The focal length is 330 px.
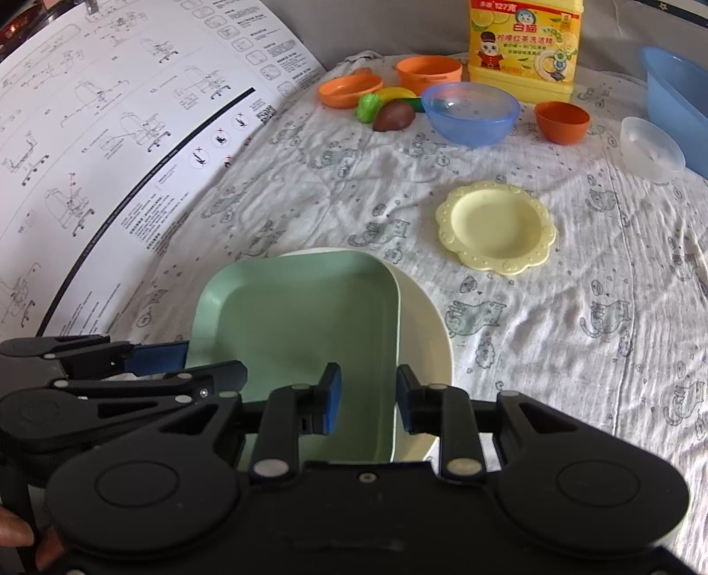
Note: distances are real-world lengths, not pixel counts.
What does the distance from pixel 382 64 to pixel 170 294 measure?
473 mm

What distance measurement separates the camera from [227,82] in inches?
16.61

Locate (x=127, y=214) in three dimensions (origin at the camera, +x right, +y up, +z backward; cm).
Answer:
(-30.2, 9.9, -32.8)

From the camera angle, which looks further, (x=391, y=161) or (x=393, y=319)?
(x=391, y=161)

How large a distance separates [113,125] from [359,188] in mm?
369

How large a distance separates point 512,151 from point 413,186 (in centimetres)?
12.2

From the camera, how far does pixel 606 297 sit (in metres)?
0.201

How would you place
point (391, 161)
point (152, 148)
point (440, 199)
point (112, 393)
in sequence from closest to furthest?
1. point (112, 393)
2. point (440, 199)
3. point (391, 161)
4. point (152, 148)

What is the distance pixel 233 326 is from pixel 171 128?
365 millimetres

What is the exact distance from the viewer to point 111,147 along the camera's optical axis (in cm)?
31.1

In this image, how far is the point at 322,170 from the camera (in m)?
0.331

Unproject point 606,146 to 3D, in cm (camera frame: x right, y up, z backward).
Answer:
(28.5, 17.3, -28.5)

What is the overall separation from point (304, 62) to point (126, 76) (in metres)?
0.363

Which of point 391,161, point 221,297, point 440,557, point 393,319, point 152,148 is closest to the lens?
point 440,557

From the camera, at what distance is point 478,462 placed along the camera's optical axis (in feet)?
0.187

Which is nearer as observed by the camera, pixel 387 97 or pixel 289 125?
pixel 387 97

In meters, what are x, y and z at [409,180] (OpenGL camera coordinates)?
(0.041, 0.106, -0.297)

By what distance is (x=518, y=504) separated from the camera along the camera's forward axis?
0.043m

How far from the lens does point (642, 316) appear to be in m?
0.186

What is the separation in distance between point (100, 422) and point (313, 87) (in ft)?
1.792

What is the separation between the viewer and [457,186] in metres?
0.282

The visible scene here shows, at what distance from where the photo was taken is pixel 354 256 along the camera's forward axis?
18.0 cm

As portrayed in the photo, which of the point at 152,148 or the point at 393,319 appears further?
the point at 152,148
